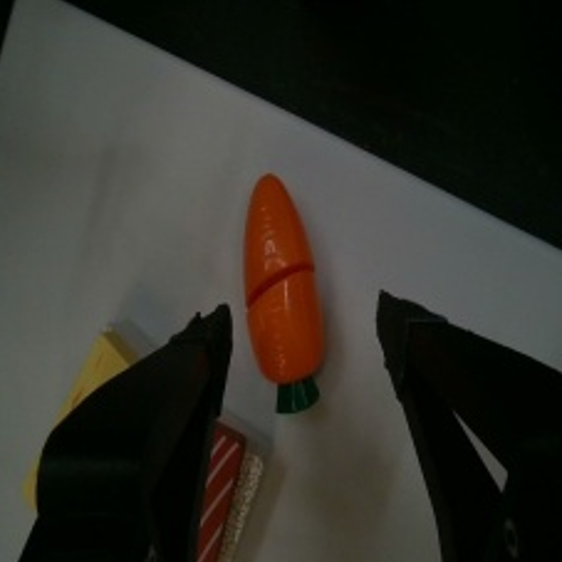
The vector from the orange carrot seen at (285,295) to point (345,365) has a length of 5 centimetres.
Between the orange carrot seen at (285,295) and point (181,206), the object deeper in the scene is point (181,206).
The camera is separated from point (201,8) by 23 centimetres.
